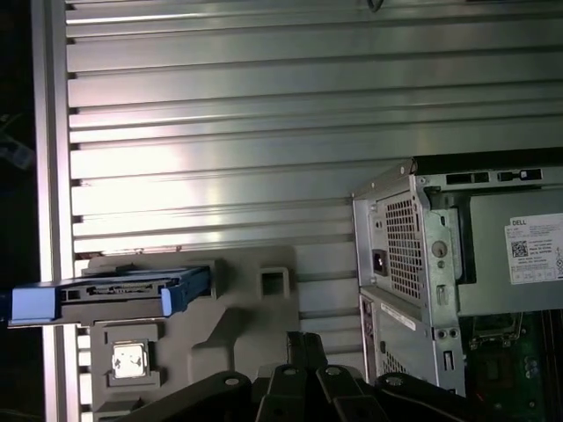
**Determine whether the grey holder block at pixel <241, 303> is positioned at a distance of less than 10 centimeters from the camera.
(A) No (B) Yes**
(A)

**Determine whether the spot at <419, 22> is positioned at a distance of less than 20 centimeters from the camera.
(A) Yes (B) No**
(B)

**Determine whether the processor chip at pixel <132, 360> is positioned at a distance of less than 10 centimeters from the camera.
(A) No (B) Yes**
(A)

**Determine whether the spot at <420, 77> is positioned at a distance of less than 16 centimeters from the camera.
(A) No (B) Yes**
(A)

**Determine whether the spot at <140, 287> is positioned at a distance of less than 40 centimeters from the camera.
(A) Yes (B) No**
(A)

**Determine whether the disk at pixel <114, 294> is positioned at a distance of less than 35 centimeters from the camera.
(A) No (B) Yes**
(B)

